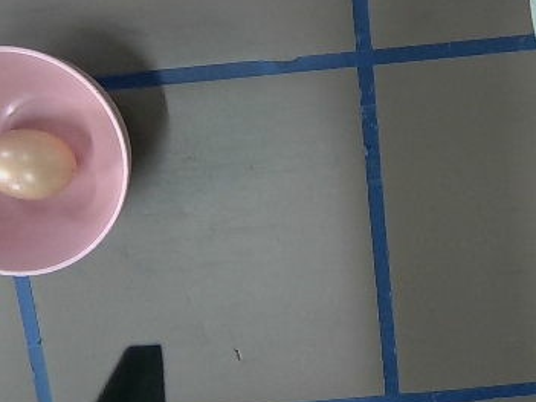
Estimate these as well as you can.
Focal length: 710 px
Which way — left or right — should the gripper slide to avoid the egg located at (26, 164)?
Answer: Right
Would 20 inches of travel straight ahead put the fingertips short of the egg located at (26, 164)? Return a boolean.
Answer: False
